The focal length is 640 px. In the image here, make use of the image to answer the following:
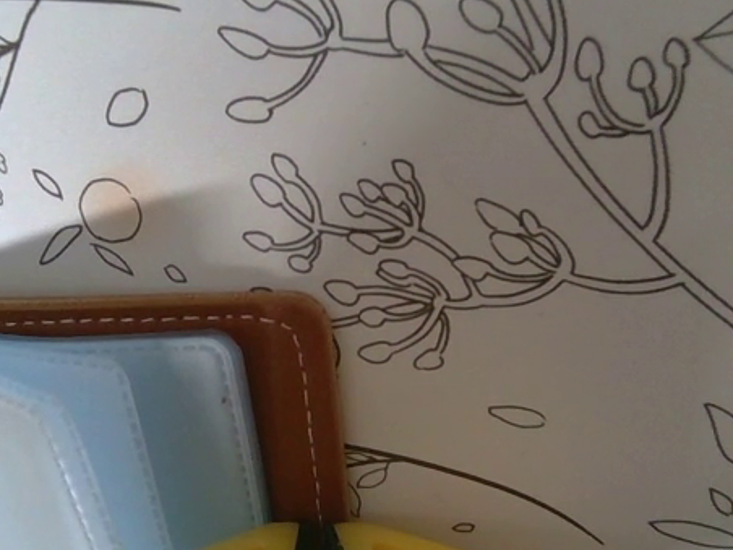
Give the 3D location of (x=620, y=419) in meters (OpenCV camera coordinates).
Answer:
(0.031, 0.018, 0.079)

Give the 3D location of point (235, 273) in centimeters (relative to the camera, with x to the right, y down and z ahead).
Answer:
(-1.7, 0.0, 8.1)

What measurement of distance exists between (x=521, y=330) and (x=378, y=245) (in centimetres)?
2.0

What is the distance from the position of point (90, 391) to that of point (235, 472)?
0.074 feet

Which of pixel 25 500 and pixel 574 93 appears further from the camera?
pixel 25 500

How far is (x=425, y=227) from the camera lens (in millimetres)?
75

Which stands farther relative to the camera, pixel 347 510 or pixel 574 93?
pixel 347 510

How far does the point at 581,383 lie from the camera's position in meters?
0.078

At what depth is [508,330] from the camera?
0.255 ft

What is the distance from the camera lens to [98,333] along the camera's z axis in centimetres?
8.5

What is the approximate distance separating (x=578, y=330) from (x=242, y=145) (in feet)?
0.149

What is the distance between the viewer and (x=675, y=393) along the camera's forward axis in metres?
0.077

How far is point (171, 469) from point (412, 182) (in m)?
0.050

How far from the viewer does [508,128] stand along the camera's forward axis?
7.0 cm

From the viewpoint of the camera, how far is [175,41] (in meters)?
0.073

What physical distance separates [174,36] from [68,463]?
0.190ft

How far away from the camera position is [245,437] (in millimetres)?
84

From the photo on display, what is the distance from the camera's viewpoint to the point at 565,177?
71 millimetres

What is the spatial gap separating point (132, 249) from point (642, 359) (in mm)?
65

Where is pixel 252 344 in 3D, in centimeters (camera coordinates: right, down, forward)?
(-1.5, 0.9, 8.2)
